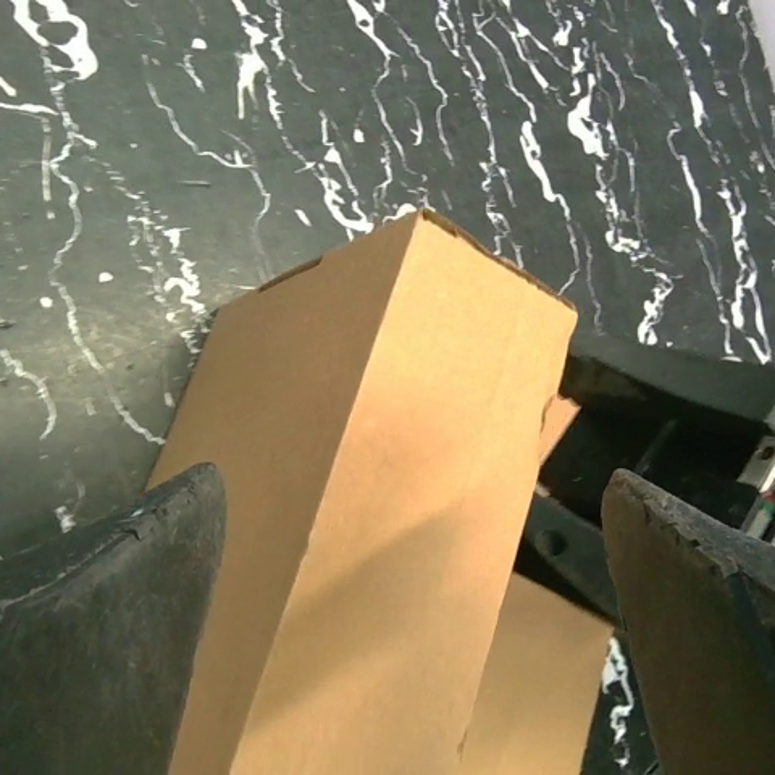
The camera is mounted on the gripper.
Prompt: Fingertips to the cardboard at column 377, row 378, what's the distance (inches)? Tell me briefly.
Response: About 1.3 in.

